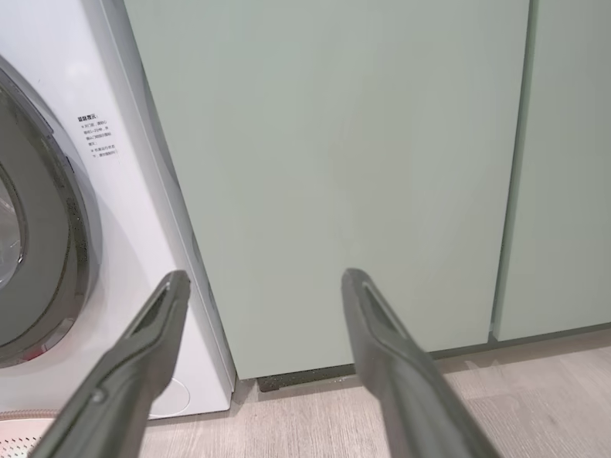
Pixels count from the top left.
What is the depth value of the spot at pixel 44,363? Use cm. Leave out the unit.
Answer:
55.8
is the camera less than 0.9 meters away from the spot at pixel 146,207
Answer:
yes
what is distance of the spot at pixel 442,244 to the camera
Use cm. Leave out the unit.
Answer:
55.9
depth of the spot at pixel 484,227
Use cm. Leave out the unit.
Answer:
55.4
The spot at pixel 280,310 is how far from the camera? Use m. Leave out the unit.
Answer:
0.574
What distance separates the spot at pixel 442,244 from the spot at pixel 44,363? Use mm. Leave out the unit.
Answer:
649
